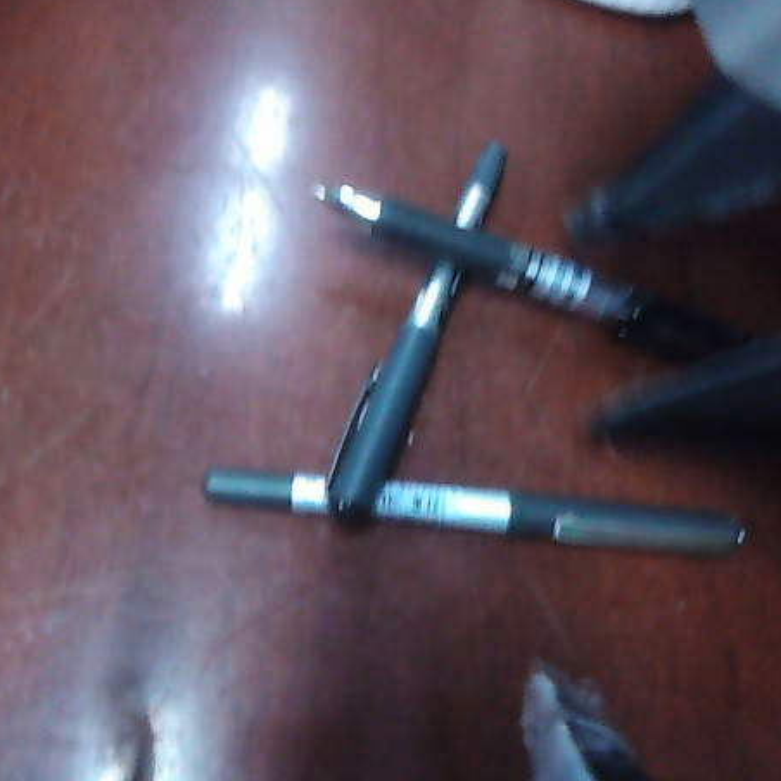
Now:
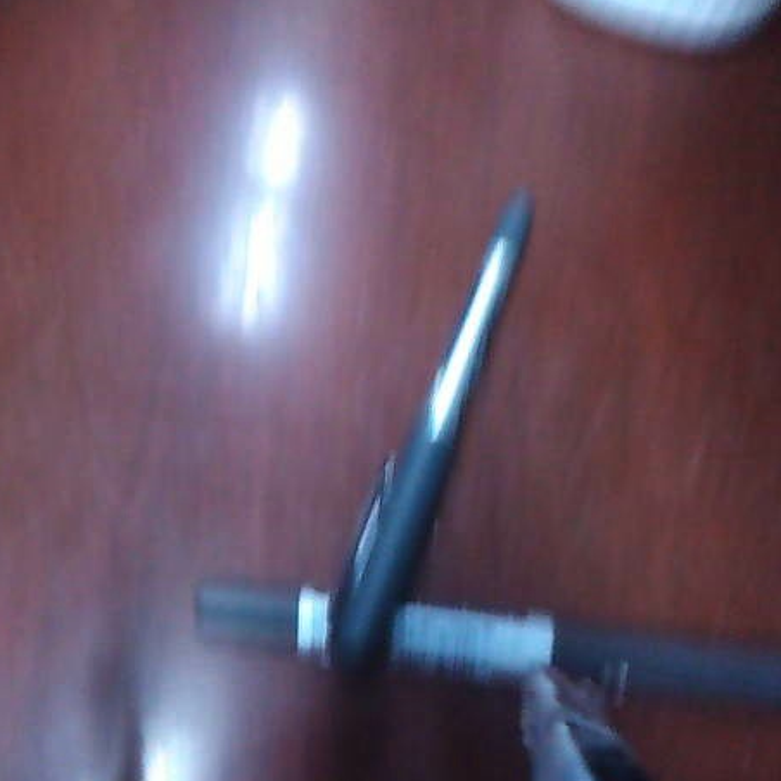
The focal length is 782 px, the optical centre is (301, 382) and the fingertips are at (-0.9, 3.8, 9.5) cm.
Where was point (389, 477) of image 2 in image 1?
[377, 375]
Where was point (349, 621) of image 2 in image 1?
[344, 476]
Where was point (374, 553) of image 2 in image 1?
[365, 428]
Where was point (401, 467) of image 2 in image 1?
[389, 361]
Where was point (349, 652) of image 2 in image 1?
[343, 498]
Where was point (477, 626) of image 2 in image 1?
[452, 491]
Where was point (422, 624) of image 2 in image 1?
[405, 491]
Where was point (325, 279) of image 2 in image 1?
[313, 229]
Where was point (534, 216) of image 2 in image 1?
[505, 164]
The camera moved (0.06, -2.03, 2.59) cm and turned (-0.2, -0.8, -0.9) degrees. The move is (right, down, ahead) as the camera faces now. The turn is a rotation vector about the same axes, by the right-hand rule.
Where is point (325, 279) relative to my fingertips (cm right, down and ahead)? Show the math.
Same point in image 1: (313, 229)
Lens distortion: small
Without the rotation = (313, 229) rotated by (0.2, 0.8, 0.9) degrees = (326, 226)
Shift in y = 226 − 279 = -53 px
Pixels from centre = 226 − 382 = -156 px
Depth = (focal length × move down − pixels from centre × move ahead) / shift = (782 × (-2.03) − (-156) × 2.59) / (-53) = (-1587.46 − (-404.04)) / (-53) = -1183.42 / (-53) = 22.3 cm
Right of the camera = (x − centre x) × depth / focal length = (325 − 301) × 22.3 / 782 = 0.7 cm
Down from the camera = (y − centre y) × depth / focal length = (279 − 382) × 22.3 / 782 = -2.9 cm
From the fingertips = (right, down, depth) − fingertips = (0.7, -2.9, 22.3) − (-0.9, 3.8, 9.5) = (1.6, -6.7, 12.8) cm
If I closed now, would that point be between the fingertips? no
